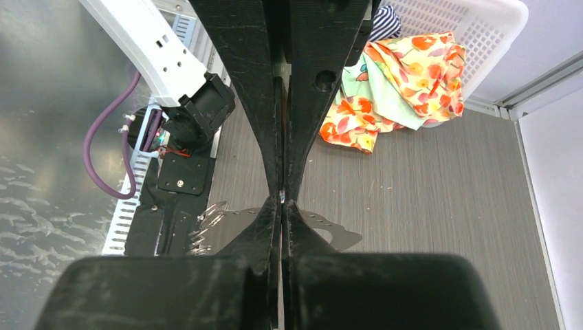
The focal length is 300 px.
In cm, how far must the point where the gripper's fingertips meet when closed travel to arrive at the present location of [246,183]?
36.2

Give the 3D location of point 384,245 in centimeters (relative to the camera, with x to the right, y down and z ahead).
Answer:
(17.5, 13.8, 53.5)

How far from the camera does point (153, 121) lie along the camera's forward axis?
498 millimetres

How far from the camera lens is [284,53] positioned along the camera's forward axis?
0.360 feet

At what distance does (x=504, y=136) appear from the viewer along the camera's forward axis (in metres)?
0.723

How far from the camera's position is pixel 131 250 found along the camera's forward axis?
42.2 centimetres

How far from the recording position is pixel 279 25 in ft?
0.323

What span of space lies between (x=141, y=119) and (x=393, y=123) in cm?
47.4

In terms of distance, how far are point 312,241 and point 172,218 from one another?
0.411 metres

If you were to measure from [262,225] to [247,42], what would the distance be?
0.201ft

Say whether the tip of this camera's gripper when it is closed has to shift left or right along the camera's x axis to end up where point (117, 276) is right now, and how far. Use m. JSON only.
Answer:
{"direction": "left", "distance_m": 0.016}

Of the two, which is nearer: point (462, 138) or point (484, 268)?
point (484, 268)

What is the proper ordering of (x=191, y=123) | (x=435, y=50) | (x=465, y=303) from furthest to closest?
1. (x=435, y=50)
2. (x=191, y=123)
3. (x=465, y=303)

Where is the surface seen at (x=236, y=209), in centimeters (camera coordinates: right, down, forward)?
(-8.3, 6.6, 48.6)

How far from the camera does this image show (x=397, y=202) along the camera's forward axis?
573mm

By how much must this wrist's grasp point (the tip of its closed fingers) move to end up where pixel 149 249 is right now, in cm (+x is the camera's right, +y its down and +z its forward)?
(-19.8, 10.0, 28.0)

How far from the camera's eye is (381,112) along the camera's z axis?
57.3 cm

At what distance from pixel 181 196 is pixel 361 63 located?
39.8 centimetres

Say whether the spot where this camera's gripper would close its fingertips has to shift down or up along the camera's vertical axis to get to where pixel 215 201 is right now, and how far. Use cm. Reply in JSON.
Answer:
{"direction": "down", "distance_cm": 3.4}

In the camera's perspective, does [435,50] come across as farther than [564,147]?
No

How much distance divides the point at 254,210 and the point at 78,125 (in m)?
0.307

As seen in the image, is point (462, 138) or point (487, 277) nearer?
point (487, 277)

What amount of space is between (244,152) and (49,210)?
293 millimetres

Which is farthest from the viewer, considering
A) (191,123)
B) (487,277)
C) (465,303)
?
(487,277)

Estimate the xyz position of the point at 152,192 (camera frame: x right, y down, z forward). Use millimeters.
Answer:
(-207, 37, 453)

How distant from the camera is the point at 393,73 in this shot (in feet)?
1.830

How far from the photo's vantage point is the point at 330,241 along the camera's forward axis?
0.509 metres
